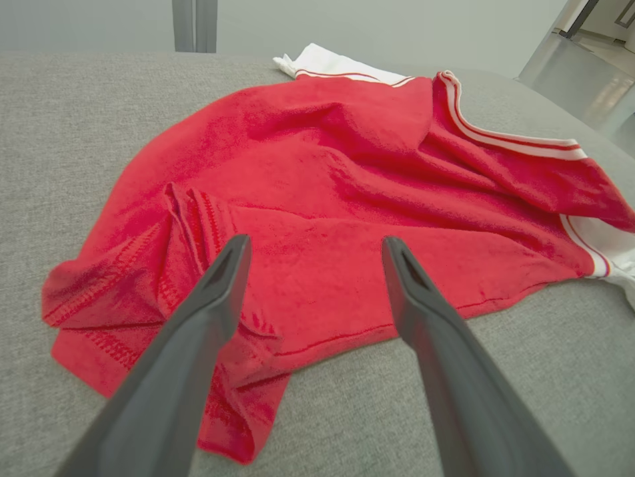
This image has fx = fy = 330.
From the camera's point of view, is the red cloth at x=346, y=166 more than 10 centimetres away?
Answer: Yes
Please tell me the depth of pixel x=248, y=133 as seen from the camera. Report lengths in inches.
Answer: Its depth is about 8.5 inches.
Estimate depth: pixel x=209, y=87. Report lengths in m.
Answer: 0.273 metres from the camera.
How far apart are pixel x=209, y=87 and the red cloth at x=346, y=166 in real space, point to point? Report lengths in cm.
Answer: Estimated: 15.1 centimetres.
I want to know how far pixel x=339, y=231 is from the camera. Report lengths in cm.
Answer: Its depth is about 18.2 centimetres.
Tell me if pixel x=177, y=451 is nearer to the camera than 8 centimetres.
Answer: Yes
